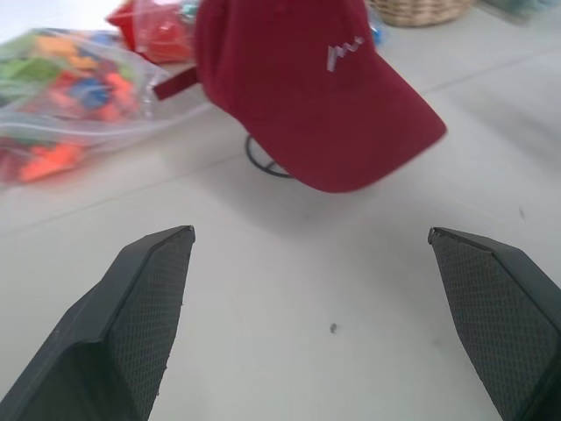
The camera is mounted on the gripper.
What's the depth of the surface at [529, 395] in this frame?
Depth: 6.2 cm.
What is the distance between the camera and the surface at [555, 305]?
Approximately 6.1 cm.
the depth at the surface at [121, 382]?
About 6.0 cm from the camera.
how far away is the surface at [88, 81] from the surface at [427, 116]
Straight line: 39.9 cm.
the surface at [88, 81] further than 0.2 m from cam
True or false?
True
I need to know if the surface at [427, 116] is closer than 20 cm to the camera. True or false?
False
